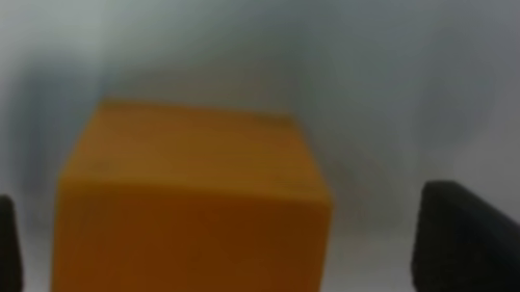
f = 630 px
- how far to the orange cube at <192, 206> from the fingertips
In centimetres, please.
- approx. 3.0 centimetres
